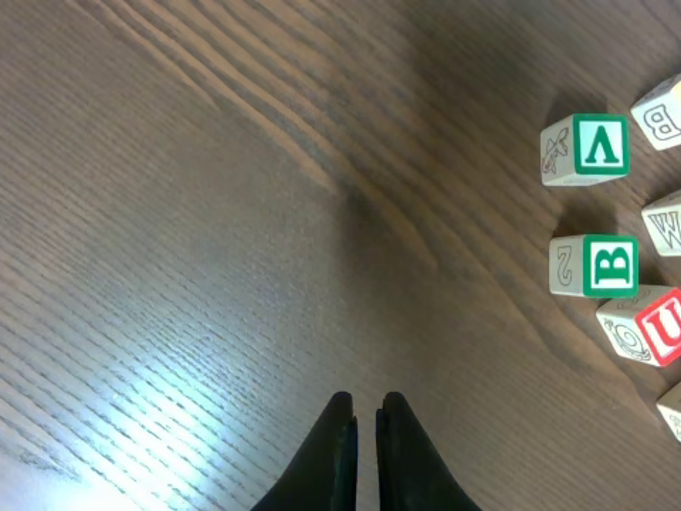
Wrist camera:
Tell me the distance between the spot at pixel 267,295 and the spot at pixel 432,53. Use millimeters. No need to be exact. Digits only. 154
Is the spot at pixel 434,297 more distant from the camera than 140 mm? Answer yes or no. yes
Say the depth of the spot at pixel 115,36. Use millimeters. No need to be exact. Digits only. 227
